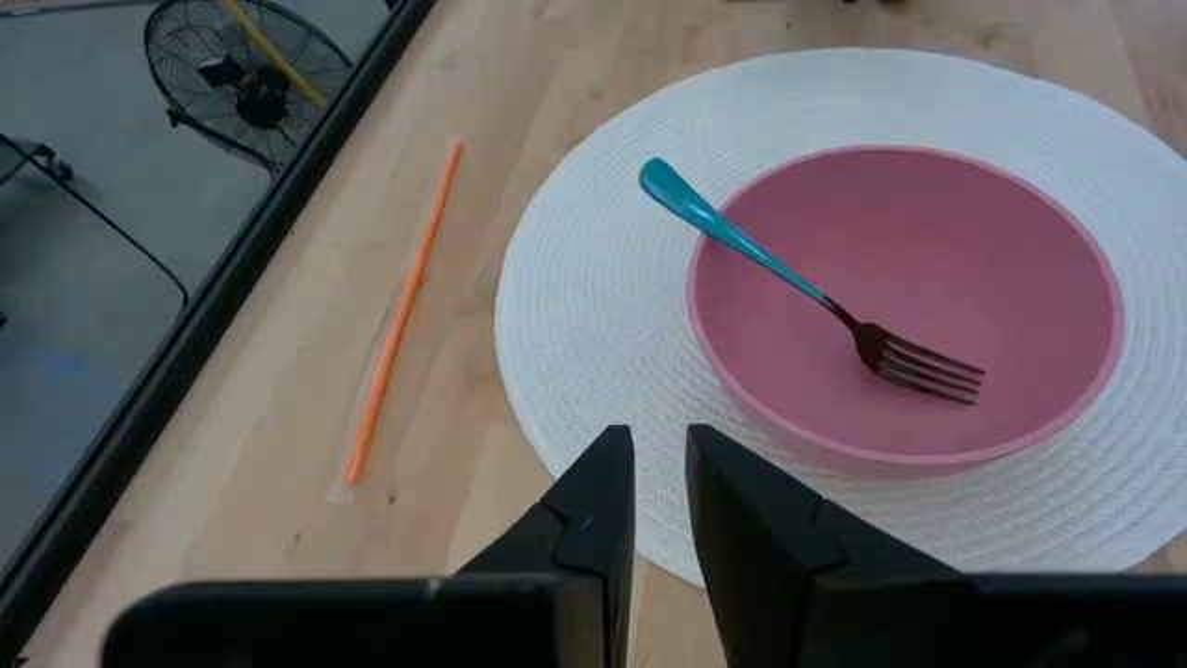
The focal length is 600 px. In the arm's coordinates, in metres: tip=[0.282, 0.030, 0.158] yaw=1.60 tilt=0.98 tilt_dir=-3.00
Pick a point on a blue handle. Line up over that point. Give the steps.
Blue handle: pixel (661, 182)
Spot straight below the gripper: (694, 623)
Offset right in the picture ≈ 0.004 m
Offset up in the picture ≈ 0.150 m
Picture right, in the arm's axes = (cos(yaw), sin(yaw)) = (cos(1.60), sin(1.60)) = (-0.029, 1.000)
Picture up, in the arm's axes = (-sin(yaw), cos(yaw)) = (-1.000, -0.029)
Move = offset right · picture right + offset up · picture up = 0.004 · (-0.029, 1.000) + 0.150 · (-1.000, -0.029) = (-0.150, 0.000) m
Goal = tip + move = (0.282, 0.030) + (-0.150, 0.000) = (0.132, 0.030) m
Length of the move = √((-0.150)² + 0.000²) = 0.150 m
Lined up before the move (within 0.02 m)? 0.150 ≥ 0.02, so no
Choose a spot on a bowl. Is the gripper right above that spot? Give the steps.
Bowl: pixel (930, 240)
Spot straight below the gripper: (694, 623)
Offset right in the picture ≈ 0.121 m
Offset up in the picture ≈ 0.146 m
Picture right, in the arm's axes = (cos(yaw), sin(yaw)) = (cos(1.60), sin(1.60)) = (-0.029, 1.000)
Picture up, in the arm's axes = (-sin(yaw), cos(yaw)) = (-1.000, -0.029)
Move = offset right · picture right + offset up · picture up = 0.121 · (-0.029, 1.000) + 0.146 · (-1.000, -0.029) = (-0.150, 0.117) m
Goal = tip + move = (0.282, 0.030) + (-0.150, 0.117) = (0.132, 0.147) m
Length of the move = √((-0.150)² + 0.117²) = 0.190 m
Lined up (within 0.02 m)? 0.190 ≥ 0.02, so no
